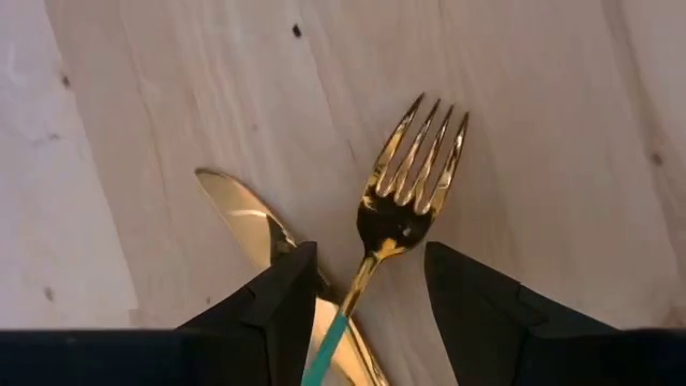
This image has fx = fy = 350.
The straight-line distance between the gripper tips and the fork located at (392, 222) is 1.2 centimetres.
The straight-line distance between the gripper tips and the gold knife blade located at (245, 210) is 5.1 centimetres.
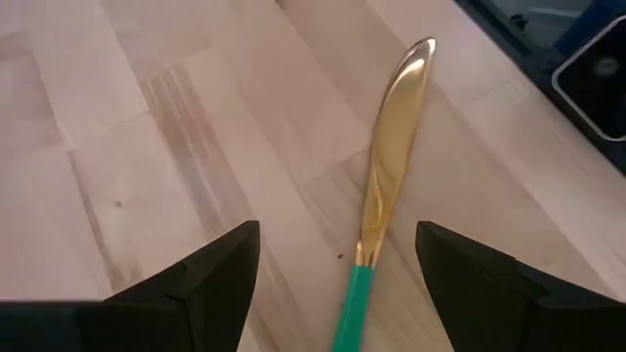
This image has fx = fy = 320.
The straight-line distance between the gripper tips and the teal handle is 3.9 centimetres.
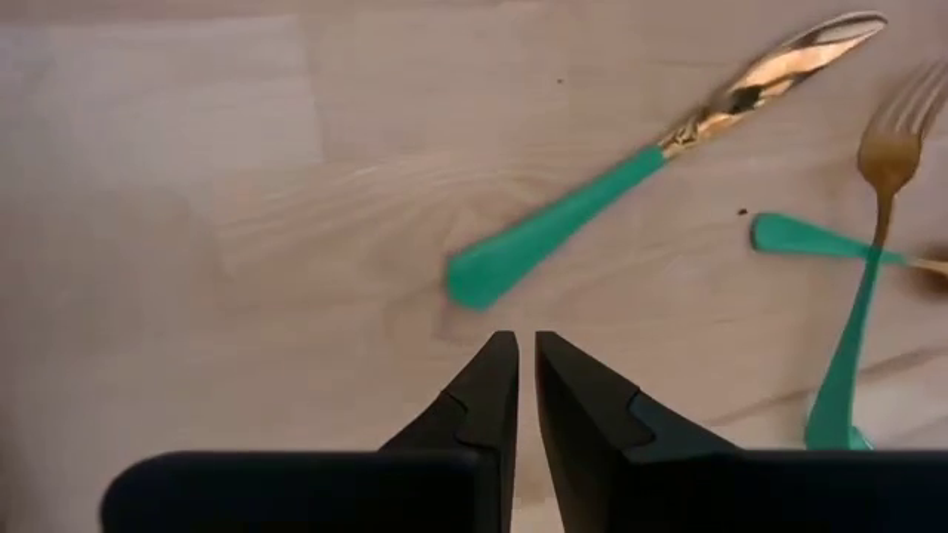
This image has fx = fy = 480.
The straight-line distance between the gripper tips and the knife located at (637, 169) is 11.4 centimetres.
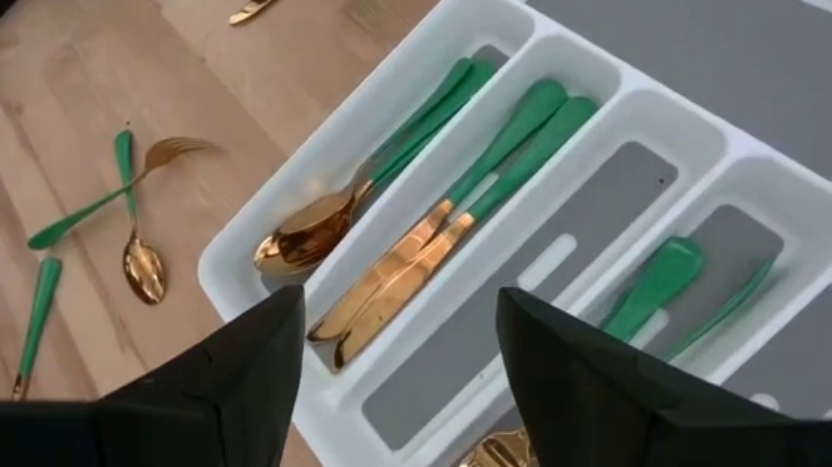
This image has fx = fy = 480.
The straight-line distance between the gripper tips and the tray located at (713, 39) is 29.4 centimetres.
